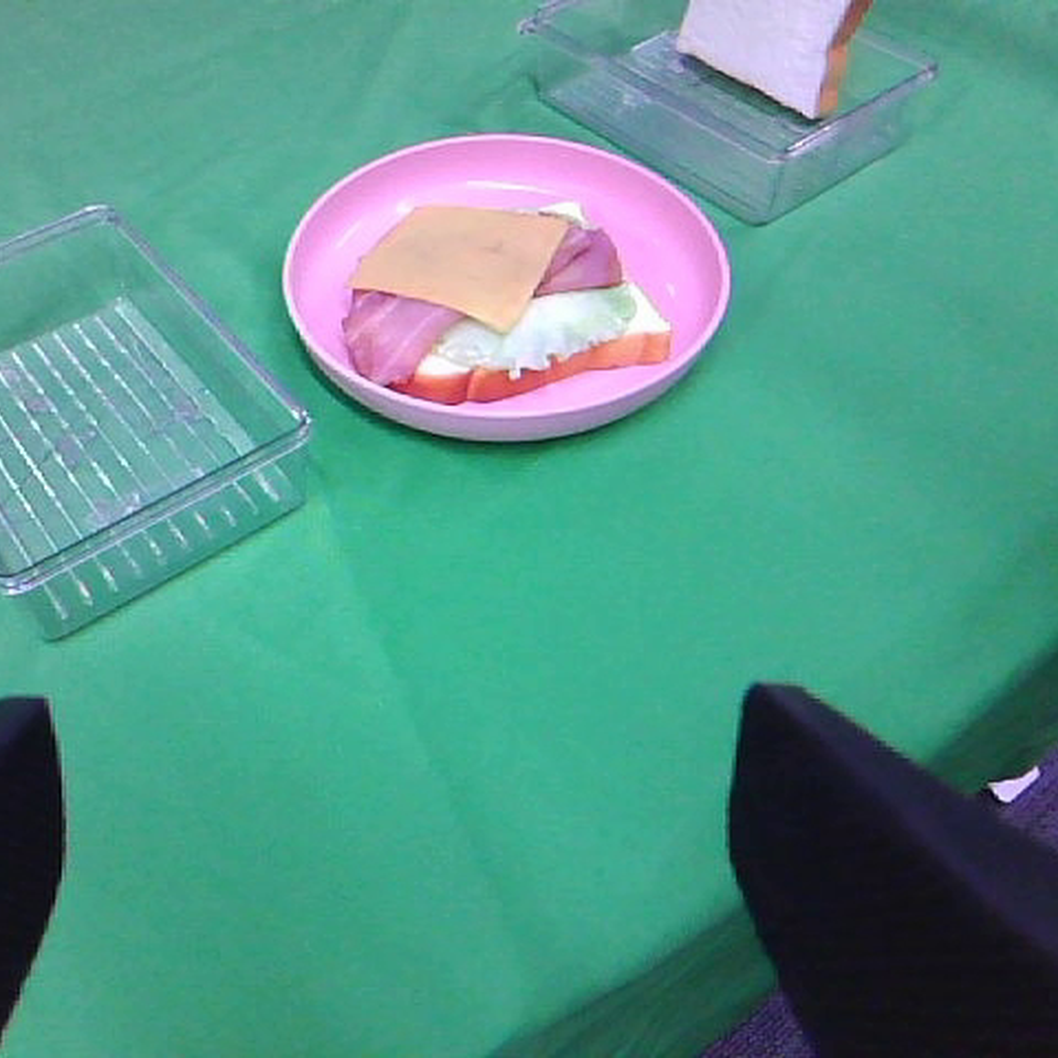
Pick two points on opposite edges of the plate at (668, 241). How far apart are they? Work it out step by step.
Physical size: about 20.5 cm
Opposite edges: (285, 287), (728, 287)
Size in the image = 728 - 285 = 443 px
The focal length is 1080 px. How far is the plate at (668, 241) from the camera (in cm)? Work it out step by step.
Depth = focal length * physical size / size in the image = 1080 * 20.5 / 443 = 50.0 cm
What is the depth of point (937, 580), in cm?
42.8
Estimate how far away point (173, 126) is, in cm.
66.1
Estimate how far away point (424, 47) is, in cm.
71.4
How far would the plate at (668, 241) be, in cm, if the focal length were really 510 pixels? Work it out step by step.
Depth = focal length * physical size / size in the image = 510 * 20.5 / 443 = 23.6 cm
